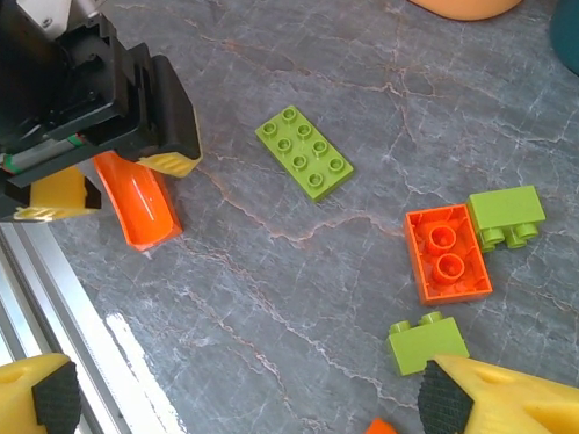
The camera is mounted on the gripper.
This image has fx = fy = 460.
If the camera image were flipped horizontally, on which side of the flat green lego near (x=305, y=152) would the small green lego near (x=428, y=344) appear, right or left?
A: left B: right
A
Splitting the picture with one vertical line so the small green lego near (x=428, y=344) and the flat green lego near (x=305, y=152) land on different sides, which side gets the flat green lego near (x=305, y=152): right or left?
A: left B: right
A
